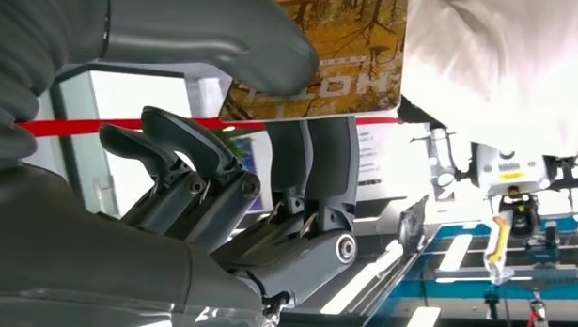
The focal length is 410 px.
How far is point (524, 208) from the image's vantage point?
5.140 feet

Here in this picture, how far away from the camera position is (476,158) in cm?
159.4

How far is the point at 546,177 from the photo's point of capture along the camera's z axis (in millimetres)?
1514

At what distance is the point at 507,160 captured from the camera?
1.55 m
